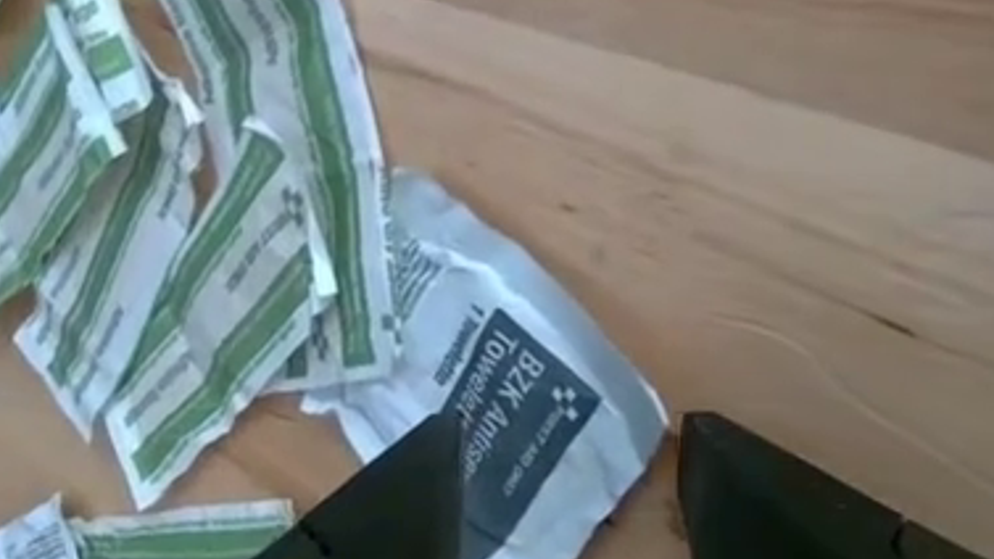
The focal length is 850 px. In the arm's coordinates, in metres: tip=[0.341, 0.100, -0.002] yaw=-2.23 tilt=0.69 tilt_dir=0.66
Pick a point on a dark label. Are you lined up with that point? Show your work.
Dark label: at (528, 444)
Where the gripper would land if it went straight down: (610, 432)
Gap right in the image ~ -0.013 m
Gap up in the image ~ -0.005 m
Image right, in the arm's axes = (cos(yaw), sin(yaw)) = (cos(-2.23), sin(-2.23)) = (-0.612, -0.790)
Image up, in the arm's axes = (-sin(yaw), cos(yaw)) = (0.790, -0.612)
Move = gap right * image right + gap up * image up = -0.013 * (-0.612, -0.790) + (-0.005) * (0.790, -0.612) = (0.004, 0.013) m
Goal = tip + move = (0.341, 0.100) + (0.004, 0.013) = (0.345, 0.113) m
Length of the move = sqrt(0.004**2 + 0.013**2) = 0.014 m
Lined up (within 0.02 m)? 0.014 < 0.02, so yes
